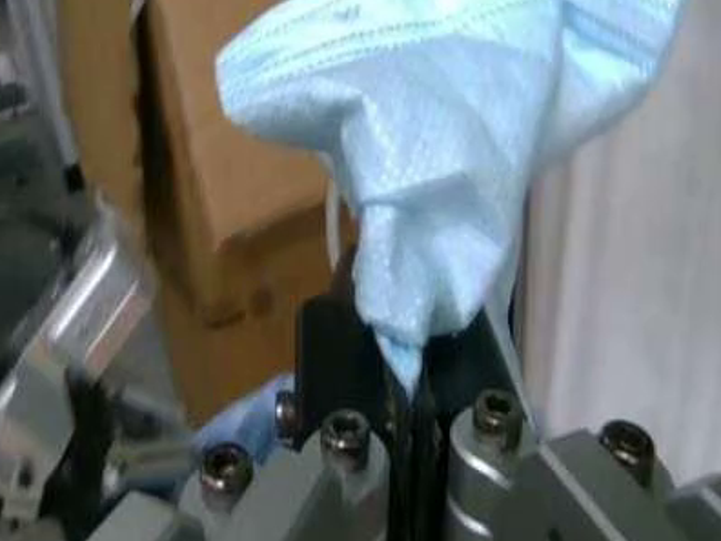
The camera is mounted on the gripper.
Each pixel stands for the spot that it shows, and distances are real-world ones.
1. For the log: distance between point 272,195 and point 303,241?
~12.0 cm
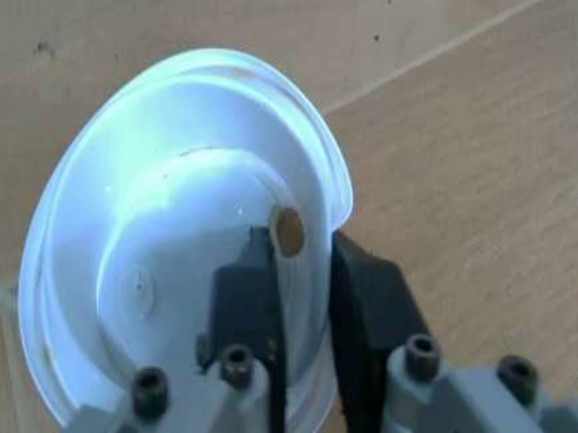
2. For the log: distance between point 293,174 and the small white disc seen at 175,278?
~4.4 cm
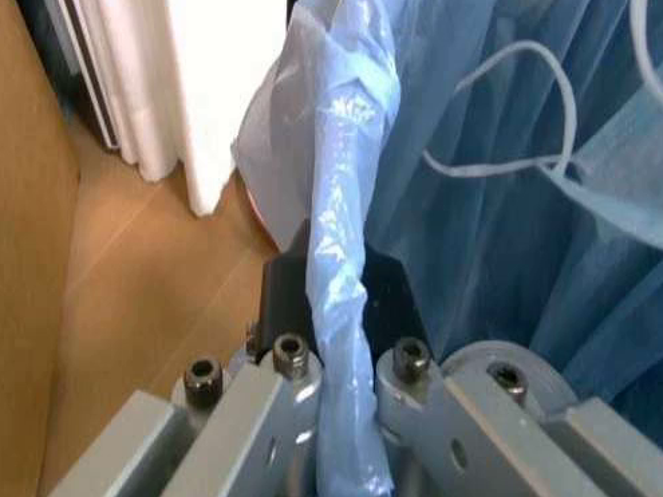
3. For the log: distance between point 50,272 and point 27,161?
~9.6 cm
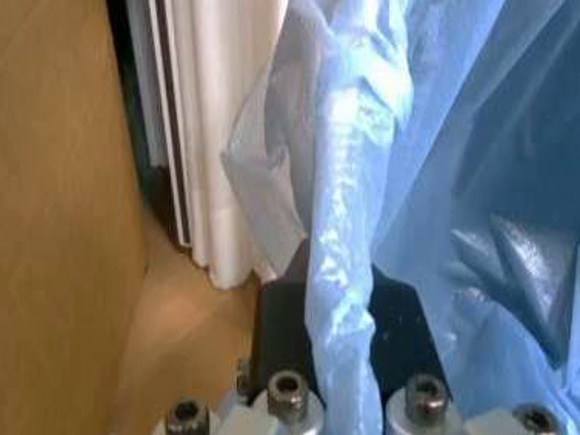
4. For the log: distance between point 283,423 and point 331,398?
~1.0 cm
